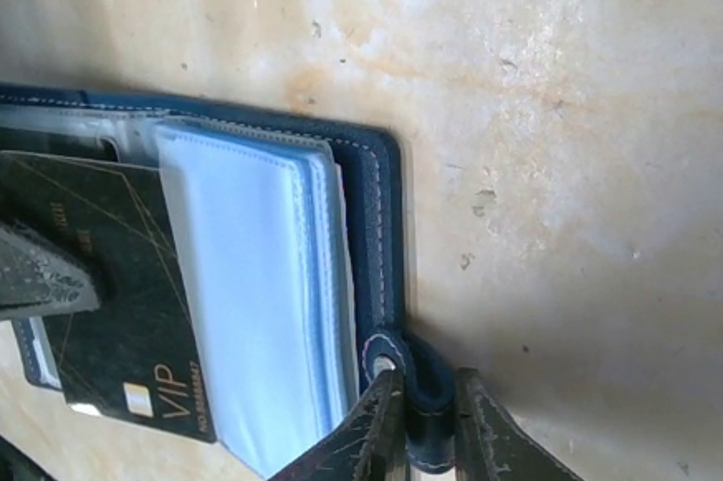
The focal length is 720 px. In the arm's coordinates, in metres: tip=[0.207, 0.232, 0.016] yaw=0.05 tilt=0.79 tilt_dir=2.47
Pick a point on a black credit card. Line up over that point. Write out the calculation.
Black credit card: pixel (123, 344)
Going straight down, the gripper lands at: (433, 380)
Gap right in the picture ≈ -0.108 m
Gap up in the picture ≈ -0.021 m (measured parallel to the ground, though from here the point appears above the landing spot)
Picture right, in the arm's axes = (cos(yaw), sin(yaw)) = (cos(0.05), sin(0.05)) = (0.999, 0.050)
Picture up, in the arm's axes = (-sin(yaw), cos(yaw)) = (-0.050, 0.999)
Move = gap right · picture right + gap up · picture up = -0.108 · (0.999, 0.050) + (-0.021) · (-0.050, 0.999) = (-0.107, -0.026) m
Target = tip + move = (0.207, 0.232) + (-0.107, -0.026) = (0.100, 0.206) m
Distance to move = √((-0.107)² + (-0.026)²) = 0.110 m
Lined up already (within 0.02 m)? 0.110 ≥ 0.02, so no
